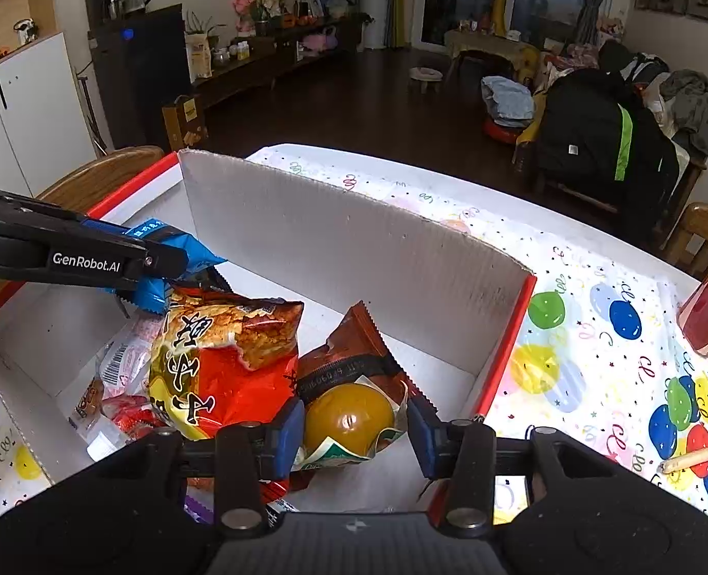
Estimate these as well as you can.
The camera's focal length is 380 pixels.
[INFO] camera proximity the spot at (x=150, y=44) vs the spot at (x=297, y=25): The spot at (x=150, y=44).
[INFO] foreground pick, the spot at (x=359, y=206) vs the spot at (x=454, y=482): The spot at (x=454, y=482).
[INFO] the spot at (x=519, y=169) depth: 6.2ft.
[INFO] depth to the spot at (x=98, y=106): 5.5ft.
[INFO] the spot at (x=260, y=65) depth from viewpoint: 8.0ft.
